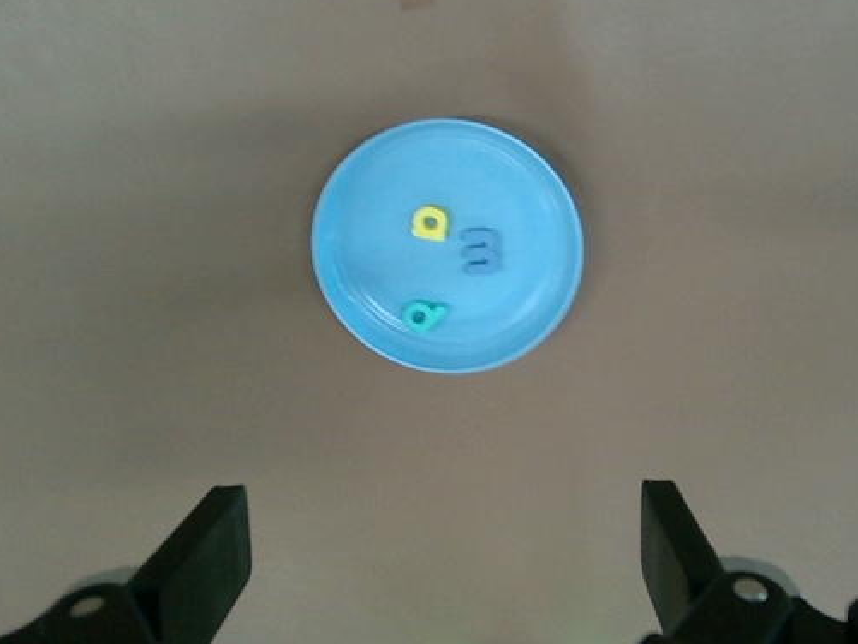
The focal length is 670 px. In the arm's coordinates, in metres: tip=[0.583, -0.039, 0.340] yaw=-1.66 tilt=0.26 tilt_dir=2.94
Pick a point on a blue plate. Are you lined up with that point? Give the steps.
Blue plate: pixel (365, 194)
Going straight down, the gripper lands at: (488, 169)
Gap right in the picture ≈ -0.092 m
Gap up in the picture ≈ -0.016 m
Picture right, in the arm's axes = (cos(yaw), sin(yaw)) = (cos(-1.66), sin(-1.66)) = (-0.089, -0.996)
Picture up, in the arm's axes = (-sin(yaw), cos(yaw)) = (0.996, -0.089)
Move = gap right × picture right + gap up × picture up = -0.092 × (-0.089, -0.996) + (-0.016) × (0.996, -0.089) = (-0.008, 0.093) m
Target = tip + move = (0.583, -0.039) + (-0.008, 0.093) = (0.575, 0.054) m
Length of the move = √((-0.008)² + 0.093²) = 0.093 m
Lined up (within 0.02 m)? 0.093 ≥ 0.02, so no
